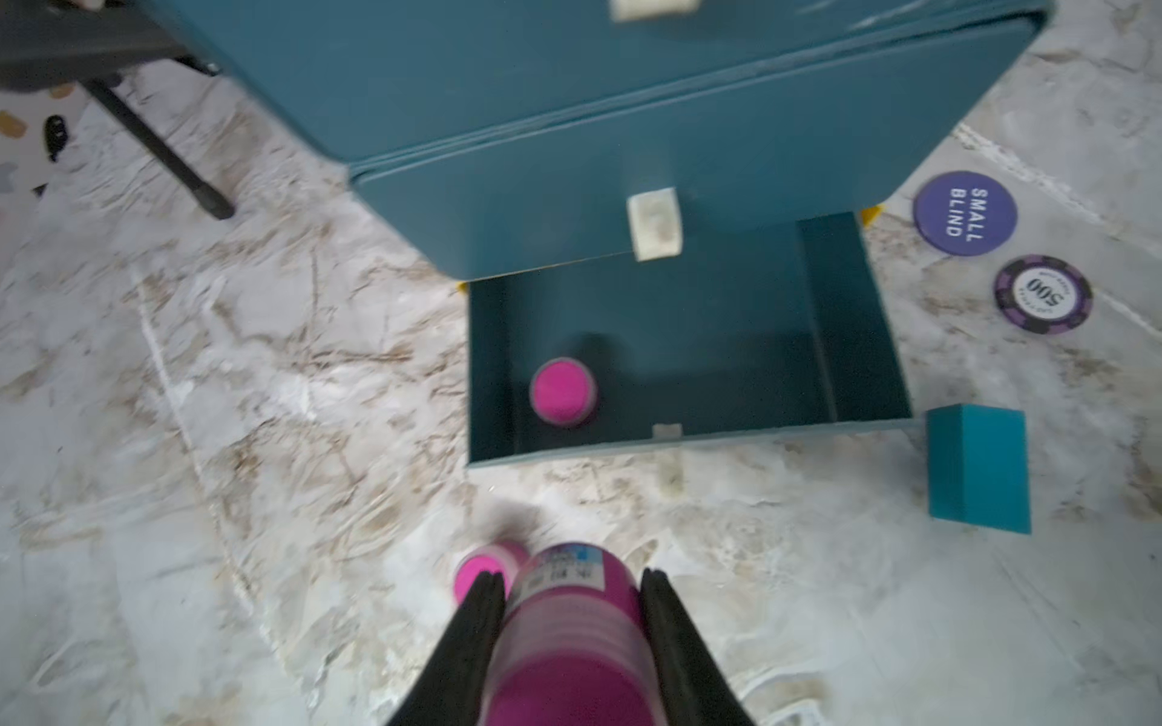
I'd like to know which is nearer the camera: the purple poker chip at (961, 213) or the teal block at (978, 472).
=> It's the teal block.
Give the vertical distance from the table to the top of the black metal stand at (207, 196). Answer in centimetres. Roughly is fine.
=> It reaches 9 centimeters.
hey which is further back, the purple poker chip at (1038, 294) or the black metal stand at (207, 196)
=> The black metal stand is the farther one.
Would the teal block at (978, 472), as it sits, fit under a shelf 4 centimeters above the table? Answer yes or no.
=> Yes
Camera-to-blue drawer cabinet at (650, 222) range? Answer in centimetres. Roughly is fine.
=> Maybe 14 centimeters.
